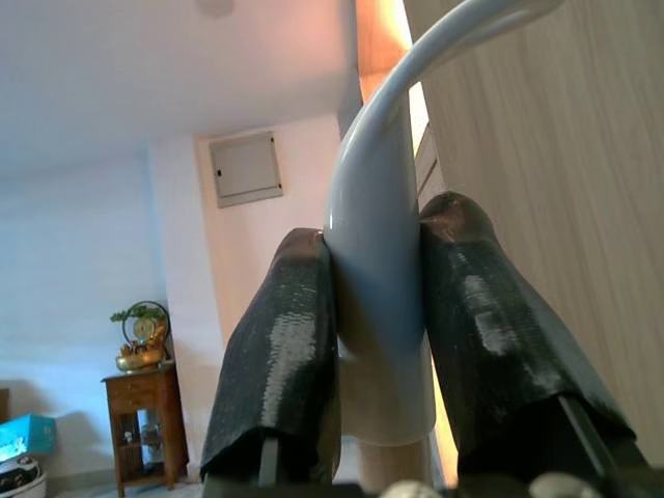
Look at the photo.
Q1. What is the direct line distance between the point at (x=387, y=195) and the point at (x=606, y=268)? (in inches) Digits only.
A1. 30.3

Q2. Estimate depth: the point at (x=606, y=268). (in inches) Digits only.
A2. 27.6

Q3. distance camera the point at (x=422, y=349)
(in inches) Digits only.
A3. 3.5

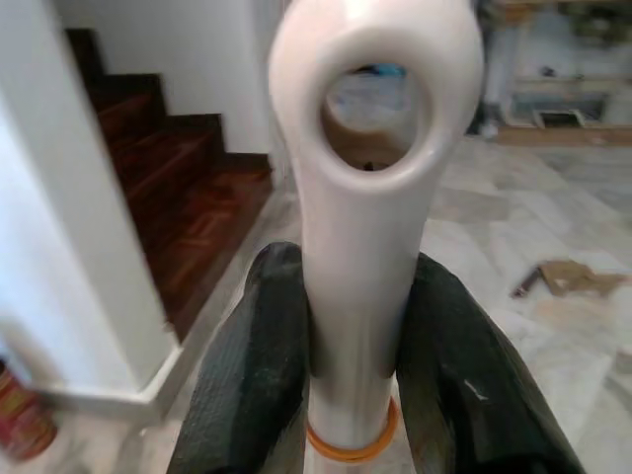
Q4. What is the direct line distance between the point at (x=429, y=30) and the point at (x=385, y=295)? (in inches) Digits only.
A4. 1.7

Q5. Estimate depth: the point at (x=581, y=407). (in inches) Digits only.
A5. 35.0

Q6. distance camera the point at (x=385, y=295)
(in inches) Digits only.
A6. 2.8

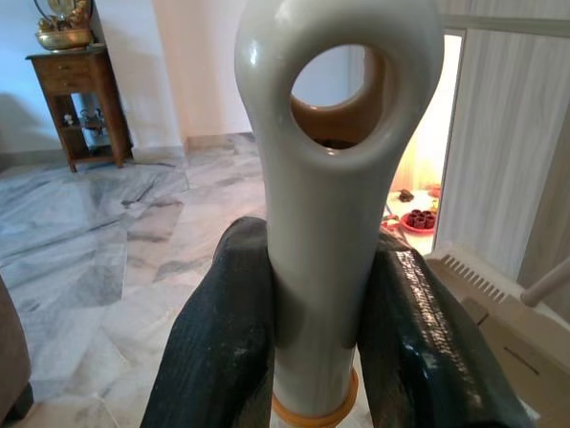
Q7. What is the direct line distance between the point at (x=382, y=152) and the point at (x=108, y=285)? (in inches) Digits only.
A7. 58.0

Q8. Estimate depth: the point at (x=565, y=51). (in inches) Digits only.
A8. 24.5

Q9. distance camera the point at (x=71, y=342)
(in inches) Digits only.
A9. 45.0

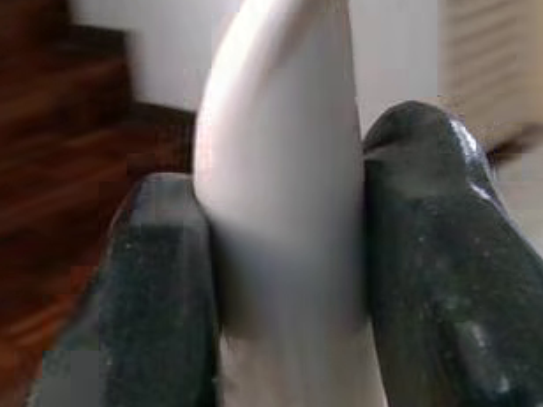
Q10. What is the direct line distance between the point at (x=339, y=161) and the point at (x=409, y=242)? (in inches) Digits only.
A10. 0.5

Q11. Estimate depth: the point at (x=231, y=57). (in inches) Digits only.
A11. 2.9

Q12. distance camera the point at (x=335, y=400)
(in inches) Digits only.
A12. 3.7

